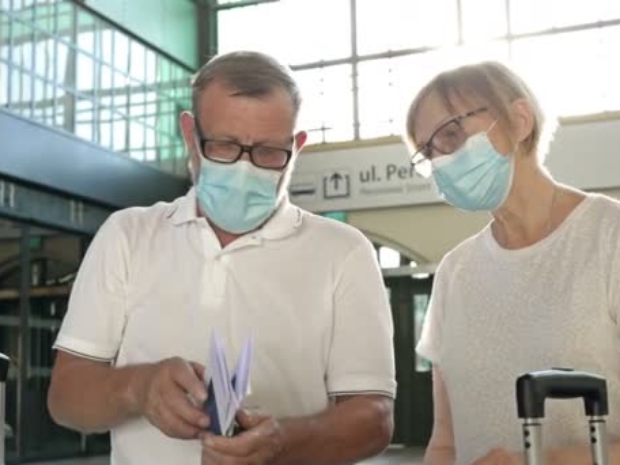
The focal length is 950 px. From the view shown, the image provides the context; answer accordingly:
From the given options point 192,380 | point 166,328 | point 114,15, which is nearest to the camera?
point 192,380

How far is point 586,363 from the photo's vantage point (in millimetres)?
1745

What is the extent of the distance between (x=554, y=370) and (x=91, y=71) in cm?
1025

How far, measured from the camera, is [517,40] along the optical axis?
12.8 meters

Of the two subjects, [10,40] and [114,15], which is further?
[114,15]

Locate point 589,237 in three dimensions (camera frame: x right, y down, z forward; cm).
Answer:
(53, 1, 182)

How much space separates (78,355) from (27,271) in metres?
8.63

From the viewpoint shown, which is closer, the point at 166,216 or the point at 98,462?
the point at 166,216

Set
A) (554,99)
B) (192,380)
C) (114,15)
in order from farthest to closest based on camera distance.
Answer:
(114,15) → (554,99) → (192,380)

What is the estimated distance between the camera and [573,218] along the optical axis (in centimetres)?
187

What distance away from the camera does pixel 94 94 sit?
10936mm

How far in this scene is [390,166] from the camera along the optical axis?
1281 centimetres

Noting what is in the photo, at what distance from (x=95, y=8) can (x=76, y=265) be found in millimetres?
3078

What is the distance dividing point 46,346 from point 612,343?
930 cm

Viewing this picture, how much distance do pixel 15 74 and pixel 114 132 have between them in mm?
1997

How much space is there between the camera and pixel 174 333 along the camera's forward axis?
1753 mm

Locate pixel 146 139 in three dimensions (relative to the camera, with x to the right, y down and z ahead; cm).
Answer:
(-210, -120, 1213)

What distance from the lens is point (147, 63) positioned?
1245 cm

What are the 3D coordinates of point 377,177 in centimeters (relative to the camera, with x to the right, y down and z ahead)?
(91, -75, 1290)

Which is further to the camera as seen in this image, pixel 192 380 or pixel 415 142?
pixel 415 142

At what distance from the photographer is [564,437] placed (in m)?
1.79

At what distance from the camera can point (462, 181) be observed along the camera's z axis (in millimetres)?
1970

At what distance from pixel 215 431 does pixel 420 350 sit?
0.81 meters
